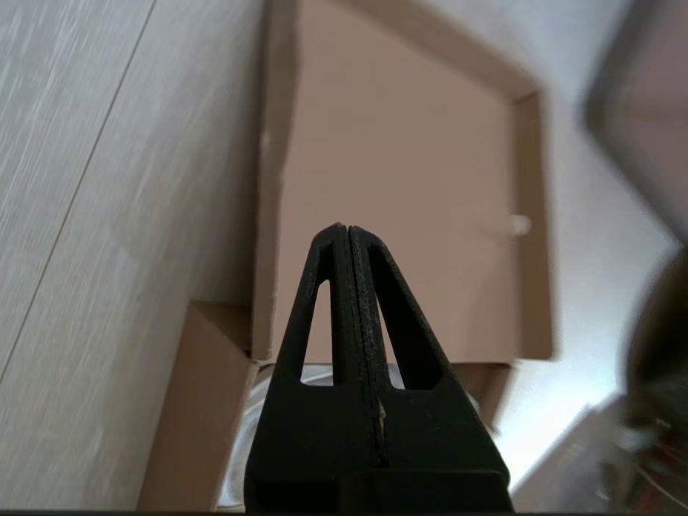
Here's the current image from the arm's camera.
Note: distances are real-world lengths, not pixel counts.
Q1. What's the straight distance from the spot at (x=65, y=342) over to the spot at (x=227, y=33)? A rough figure will do.
A1. around 23 cm

Q2. Between the spot at (x=70, y=142) and the spot at (x=12, y=106), what's the distance? A rough figure will do.
A2. around 3 cm

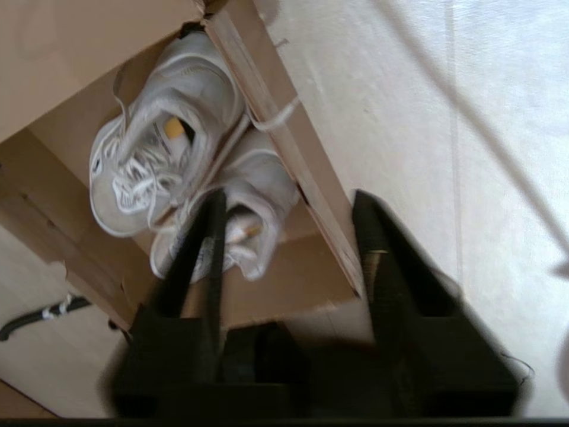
Q3. What's the straight distance from the shoes at pixel (x=162, y=148) over to the spot at (x=317, y=112)? A rough figure will do.
A3. around 19 cm

Q4. Between the box at pixel (x=292, y=285) and the spot at (x=288, y=334), what's the distance? A rough figure will do.
A4. around 24 cm

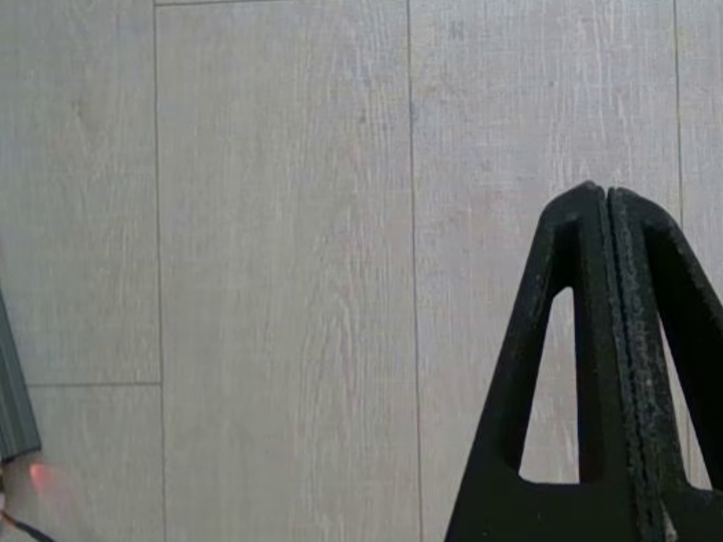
Q5. What's the straight distance from the spot at (x=417, y=502) over to the spot at (x=564, y=28)? A rough figure will do.
A5. around 38 cm

Q6. Between the spot at (x=720, y=81) and the spot at (x=217, y=191), what's the distance? A rough figure will do.
A6. around 40 cm

